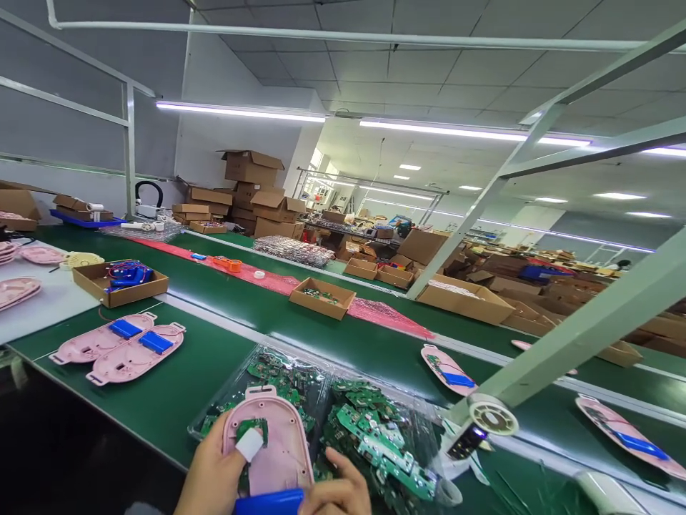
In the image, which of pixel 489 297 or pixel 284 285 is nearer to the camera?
pixel 284 285

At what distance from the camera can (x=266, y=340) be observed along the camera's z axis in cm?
57.3

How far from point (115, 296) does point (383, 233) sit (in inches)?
147.16

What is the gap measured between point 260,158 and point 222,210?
99.7 centimetres

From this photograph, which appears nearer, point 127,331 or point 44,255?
point 127,331

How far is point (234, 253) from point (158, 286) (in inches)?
33.35

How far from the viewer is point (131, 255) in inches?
40.17

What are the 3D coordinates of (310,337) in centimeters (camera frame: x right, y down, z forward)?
(-18.0, 58.0, 122.2)

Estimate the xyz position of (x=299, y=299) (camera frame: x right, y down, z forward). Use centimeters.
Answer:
(-16.1, 20.8, 81.9)

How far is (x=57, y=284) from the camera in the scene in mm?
452

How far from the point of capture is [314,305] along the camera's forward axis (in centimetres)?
82.2

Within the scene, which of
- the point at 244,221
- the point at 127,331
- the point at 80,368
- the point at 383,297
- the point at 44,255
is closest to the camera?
the point at 80,368

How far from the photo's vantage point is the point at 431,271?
1.26 metres

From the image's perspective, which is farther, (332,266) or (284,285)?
(332,266)

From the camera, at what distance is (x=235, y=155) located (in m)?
2.40

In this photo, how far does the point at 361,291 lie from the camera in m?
1.31

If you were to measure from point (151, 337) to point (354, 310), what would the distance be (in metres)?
0.71

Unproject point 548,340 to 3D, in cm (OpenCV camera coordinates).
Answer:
(33.7, 19.1, 51.0)

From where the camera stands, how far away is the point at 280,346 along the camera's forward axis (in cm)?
56.8

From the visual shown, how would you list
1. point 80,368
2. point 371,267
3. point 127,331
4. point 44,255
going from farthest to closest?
point 371,267 → point 44,255 → point 127,331 → point 80,368

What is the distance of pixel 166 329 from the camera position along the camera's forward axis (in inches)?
17.85

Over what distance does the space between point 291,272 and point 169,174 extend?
244.3 centimetres

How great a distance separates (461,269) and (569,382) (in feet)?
12.70
